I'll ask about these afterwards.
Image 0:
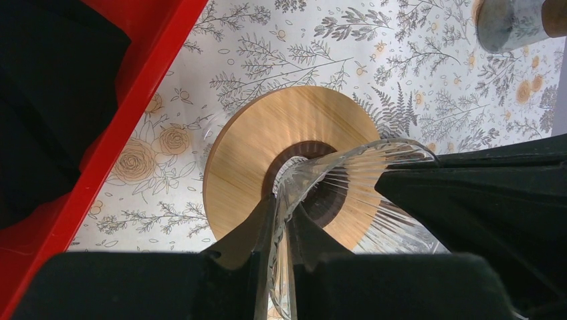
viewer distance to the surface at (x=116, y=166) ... 25.4 cm
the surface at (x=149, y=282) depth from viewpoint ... 3.1 cm
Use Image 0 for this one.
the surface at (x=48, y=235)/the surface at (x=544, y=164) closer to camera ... the surface at (x=544, y=164)
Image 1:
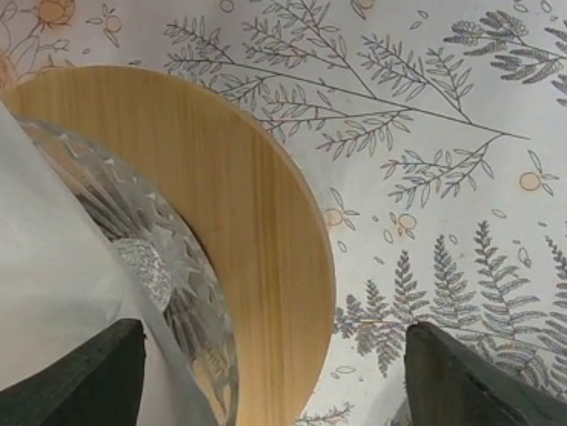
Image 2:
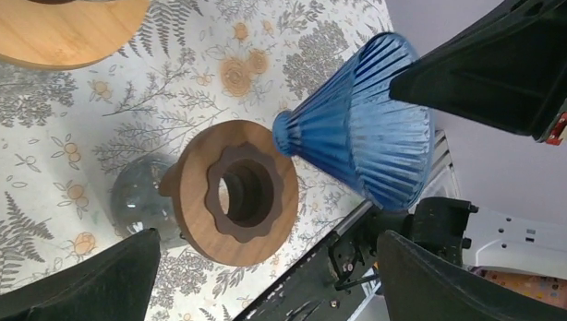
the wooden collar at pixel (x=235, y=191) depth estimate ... 30.6 cm
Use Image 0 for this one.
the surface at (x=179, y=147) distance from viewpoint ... 27.3 cm
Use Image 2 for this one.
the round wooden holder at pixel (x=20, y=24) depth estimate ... 18.4 cm
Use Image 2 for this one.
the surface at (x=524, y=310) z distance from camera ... 7.4 cm
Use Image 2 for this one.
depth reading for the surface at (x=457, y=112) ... 23.4 cm
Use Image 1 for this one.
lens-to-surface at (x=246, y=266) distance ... 16.9 cm
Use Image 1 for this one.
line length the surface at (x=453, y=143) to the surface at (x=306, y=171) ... 6.7 cm
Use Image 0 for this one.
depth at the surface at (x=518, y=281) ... 11.7 cm
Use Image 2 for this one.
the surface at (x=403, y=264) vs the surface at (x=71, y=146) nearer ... the surface at (x=403, y=264)
